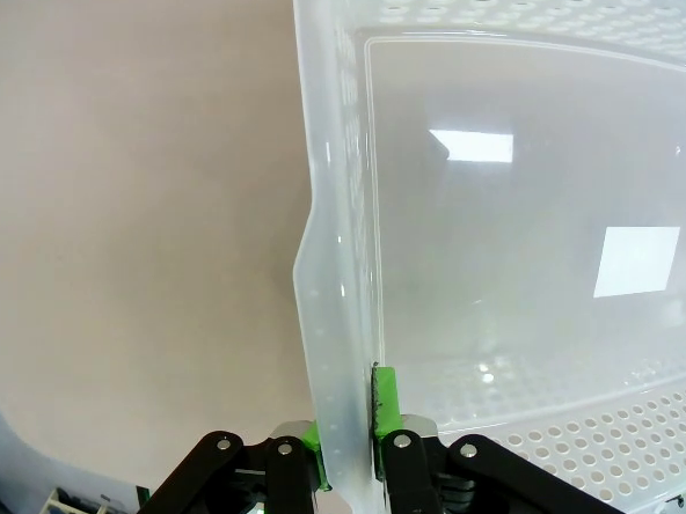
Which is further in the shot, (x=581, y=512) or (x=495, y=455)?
(x=495, y=455)

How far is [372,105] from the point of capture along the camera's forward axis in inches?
6.40

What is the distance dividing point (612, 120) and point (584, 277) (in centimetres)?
8.0

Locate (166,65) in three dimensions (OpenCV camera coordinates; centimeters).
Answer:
(-7.9, -8.6, 16.4)

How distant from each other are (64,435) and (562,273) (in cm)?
41.8

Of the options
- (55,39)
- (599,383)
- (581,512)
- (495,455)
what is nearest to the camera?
(581,512)

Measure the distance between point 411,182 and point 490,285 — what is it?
64 mm

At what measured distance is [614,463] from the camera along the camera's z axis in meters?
0.163

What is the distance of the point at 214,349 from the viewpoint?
23.3 centimetres

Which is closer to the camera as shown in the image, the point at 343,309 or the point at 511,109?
the point at 343,309

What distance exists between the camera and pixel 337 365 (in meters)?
0.103

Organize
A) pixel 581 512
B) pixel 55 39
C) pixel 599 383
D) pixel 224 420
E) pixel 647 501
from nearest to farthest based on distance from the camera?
pixel 581 512 → pixel 647 501 → pixel 55 39 → pixel 599 383 → pixel 224 420

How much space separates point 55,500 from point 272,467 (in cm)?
346.9

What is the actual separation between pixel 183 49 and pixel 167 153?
0.163ft

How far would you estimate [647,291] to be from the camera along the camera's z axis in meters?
0.192

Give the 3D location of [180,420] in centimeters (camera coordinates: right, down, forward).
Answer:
(-11.6, 11.5, 26.7)

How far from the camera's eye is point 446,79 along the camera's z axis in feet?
0.512

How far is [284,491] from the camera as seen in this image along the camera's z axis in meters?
0.088

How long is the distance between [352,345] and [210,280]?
0.425ft

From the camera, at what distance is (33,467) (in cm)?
206.9

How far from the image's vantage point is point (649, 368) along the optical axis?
0.211m

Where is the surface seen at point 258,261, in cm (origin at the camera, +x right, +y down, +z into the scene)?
(-4.1, 0.2, 20.4)

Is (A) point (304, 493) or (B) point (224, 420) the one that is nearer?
(A) point (304, 493)
